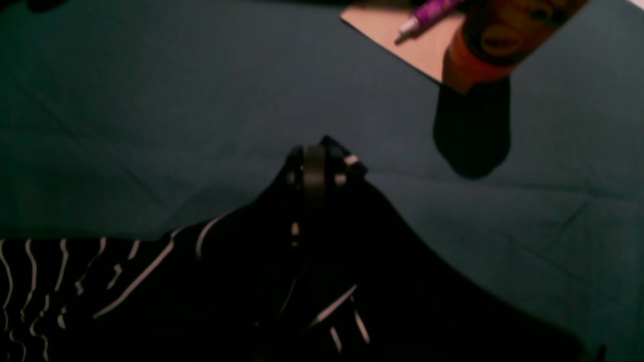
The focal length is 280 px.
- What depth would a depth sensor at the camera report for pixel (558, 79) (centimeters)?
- 26.0 centimetres
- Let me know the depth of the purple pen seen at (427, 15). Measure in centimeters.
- 26.1 centimetres
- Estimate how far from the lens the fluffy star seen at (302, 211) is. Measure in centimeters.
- I'd need a view that shows the fluffy star, and this one doesn't.
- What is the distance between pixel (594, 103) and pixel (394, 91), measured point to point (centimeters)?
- 19.0 centimetres
